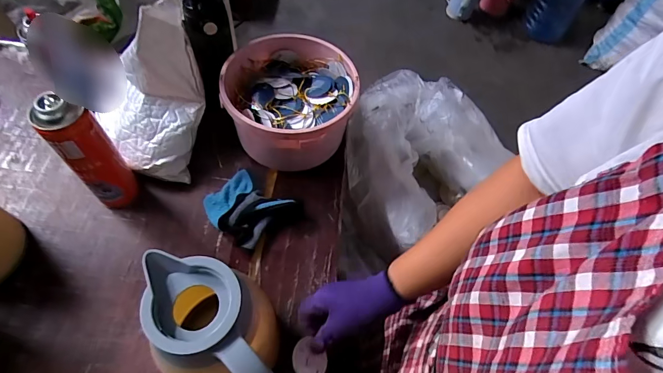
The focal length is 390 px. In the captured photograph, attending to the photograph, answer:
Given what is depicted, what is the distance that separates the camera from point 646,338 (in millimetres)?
166

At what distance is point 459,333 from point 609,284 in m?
0.125

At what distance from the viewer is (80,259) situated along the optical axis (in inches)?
23.49

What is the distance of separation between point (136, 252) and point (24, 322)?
0.164 meters

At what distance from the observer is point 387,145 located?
76.5cm

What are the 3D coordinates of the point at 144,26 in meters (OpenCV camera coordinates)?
(-0.263, -0.225, 0.543)

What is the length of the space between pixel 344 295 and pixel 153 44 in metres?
0.450

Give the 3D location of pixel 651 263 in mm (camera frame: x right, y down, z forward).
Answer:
(144, 35, 174)

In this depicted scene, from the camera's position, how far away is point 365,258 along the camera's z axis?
2.767 feet

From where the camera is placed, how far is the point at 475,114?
35.75 inches

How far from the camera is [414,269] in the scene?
440 millimetres

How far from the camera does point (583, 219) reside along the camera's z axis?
0.760 ft

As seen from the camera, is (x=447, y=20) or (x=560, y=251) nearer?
(x=560, y=251)

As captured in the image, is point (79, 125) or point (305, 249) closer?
point (79, 125)

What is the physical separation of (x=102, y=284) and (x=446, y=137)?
0.698 m

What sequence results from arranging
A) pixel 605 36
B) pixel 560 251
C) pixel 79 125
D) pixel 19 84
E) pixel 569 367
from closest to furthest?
pixel 569 367, pixel 560 251, pixel 79 125, pixel 19 84, pixel 605 36

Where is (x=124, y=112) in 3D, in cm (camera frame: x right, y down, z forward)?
(-34.6, -12.3, 64.6)

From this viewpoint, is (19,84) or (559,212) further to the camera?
(19,84)

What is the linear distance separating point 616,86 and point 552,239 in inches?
5.20

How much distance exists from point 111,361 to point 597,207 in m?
0.581

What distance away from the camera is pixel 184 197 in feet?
2.204

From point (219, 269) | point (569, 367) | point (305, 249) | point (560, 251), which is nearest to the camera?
point (569, 367)

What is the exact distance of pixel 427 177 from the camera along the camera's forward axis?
41.34 inches
